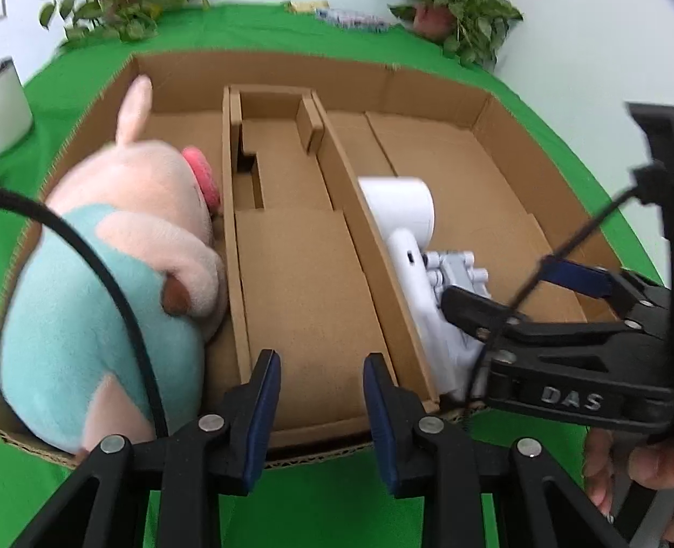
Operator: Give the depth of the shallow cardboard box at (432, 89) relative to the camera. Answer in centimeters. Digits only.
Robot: 35.1
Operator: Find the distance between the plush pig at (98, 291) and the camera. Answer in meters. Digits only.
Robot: 0.085
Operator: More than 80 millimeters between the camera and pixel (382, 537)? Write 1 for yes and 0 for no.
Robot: 1
